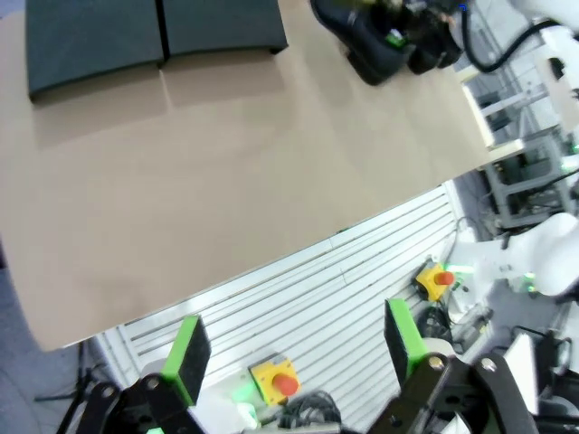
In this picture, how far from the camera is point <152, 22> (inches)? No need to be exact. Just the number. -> 16
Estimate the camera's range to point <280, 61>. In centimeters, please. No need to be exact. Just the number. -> 59
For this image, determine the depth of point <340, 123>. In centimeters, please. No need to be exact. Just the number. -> 63
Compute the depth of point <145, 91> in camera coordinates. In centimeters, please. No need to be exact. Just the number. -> 46
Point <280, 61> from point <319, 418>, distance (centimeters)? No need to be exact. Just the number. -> 75
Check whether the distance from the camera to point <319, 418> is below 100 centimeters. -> Yes
